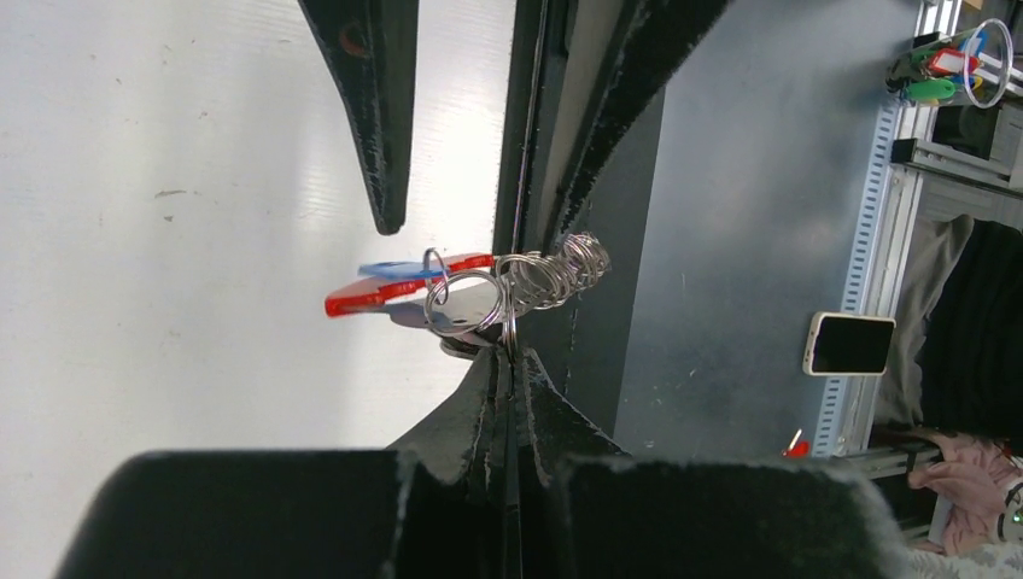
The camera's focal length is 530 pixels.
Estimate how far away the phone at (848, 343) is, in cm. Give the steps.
Physical size ≈ 7.8 cm
Endpoints: (845, 374), (851, 315)
Apparent size = √((851 - 845)² + (374 - 315)²) = 59 px
Depth = focal length × physical size / apparent size = 530 × 7.8 / 59 = 70.1 cm
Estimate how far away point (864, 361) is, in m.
0.692
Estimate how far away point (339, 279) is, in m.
0.396
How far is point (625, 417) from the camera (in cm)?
54.1
